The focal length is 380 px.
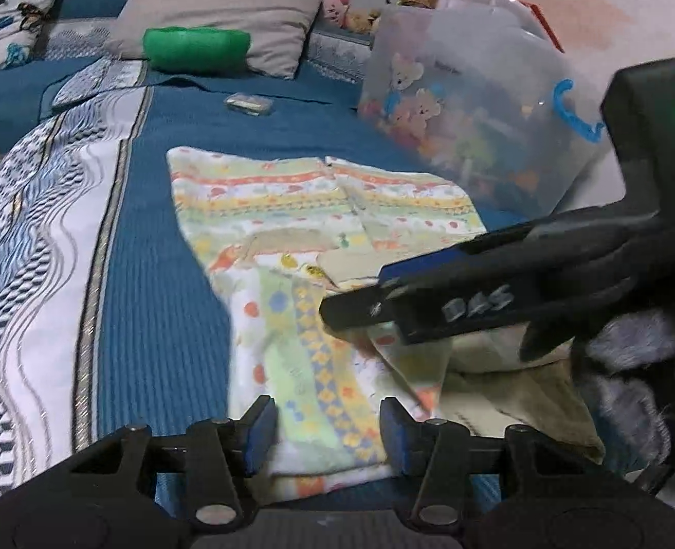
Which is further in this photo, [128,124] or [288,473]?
[128,124]

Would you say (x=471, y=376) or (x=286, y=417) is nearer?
(x=286, y=417)

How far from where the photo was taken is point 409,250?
321 mm

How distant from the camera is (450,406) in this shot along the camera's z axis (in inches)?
7.17

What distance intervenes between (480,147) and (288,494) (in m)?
0.490

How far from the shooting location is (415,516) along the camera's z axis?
5.8cm

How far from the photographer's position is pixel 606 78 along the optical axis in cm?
51.7

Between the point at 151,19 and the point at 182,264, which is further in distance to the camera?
the point at 151,19

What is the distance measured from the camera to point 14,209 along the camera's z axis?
0.237m

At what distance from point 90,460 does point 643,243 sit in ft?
0.563

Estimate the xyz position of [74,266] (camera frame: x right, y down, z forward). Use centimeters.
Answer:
(-16.4, -0.9, 19.9)

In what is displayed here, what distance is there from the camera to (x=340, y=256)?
0.924 ft

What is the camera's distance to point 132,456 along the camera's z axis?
0.072m

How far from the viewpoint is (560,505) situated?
0.053 metres

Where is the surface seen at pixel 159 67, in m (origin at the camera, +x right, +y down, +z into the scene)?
(-0.405, -0.493, 0.726)

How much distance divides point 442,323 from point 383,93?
2.025ft

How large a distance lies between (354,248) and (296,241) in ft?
0.160

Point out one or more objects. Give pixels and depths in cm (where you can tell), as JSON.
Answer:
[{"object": "green roll", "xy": [196, 49], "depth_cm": 69.0}, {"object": "grey pillow", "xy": [223, 7], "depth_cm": 88.6}, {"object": "clear plastic bin", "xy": [470, 121]}, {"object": "small packet", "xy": [248, 104], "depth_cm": 52.8}, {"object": "blue bedspread", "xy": [157, 270], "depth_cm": 21.8}]
